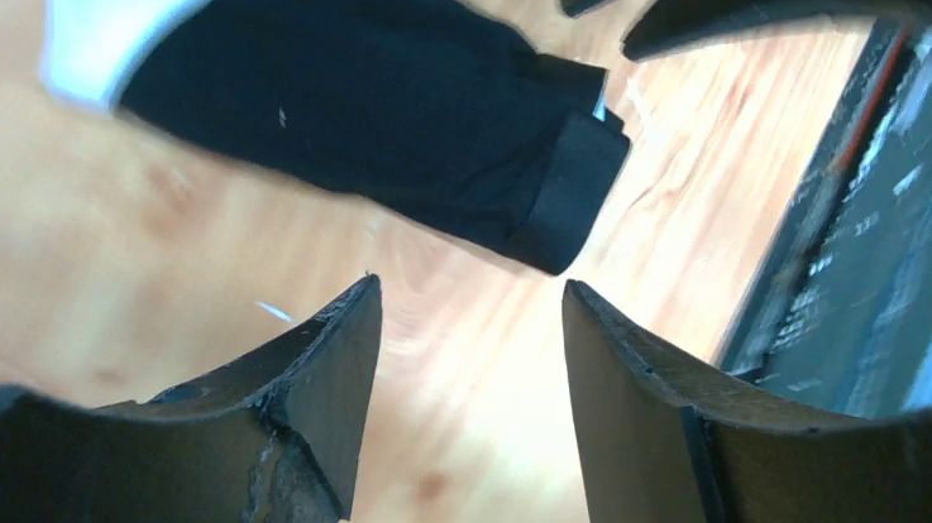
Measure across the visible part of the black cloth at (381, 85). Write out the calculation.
Physical size ≈ 16.7 cm
Edge pixels: (212, 1), (605, 197)
Size in pixels = √((605 − 212)² + (197 − 1)²) = 439 px
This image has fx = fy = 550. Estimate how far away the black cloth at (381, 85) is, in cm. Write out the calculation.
Distance = focal length × physical size ÷ size in pixels = 550 × 16.7 ÷ 439 = 20.9 cm
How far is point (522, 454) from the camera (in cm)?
26.0
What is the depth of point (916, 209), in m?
0.325
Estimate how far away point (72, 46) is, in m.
0.195
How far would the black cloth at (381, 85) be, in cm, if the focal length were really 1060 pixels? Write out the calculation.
Distance = focal length × physical size ÷ size in pixels = 1060 × 16.7 ÷ 439 = 40.3 cm
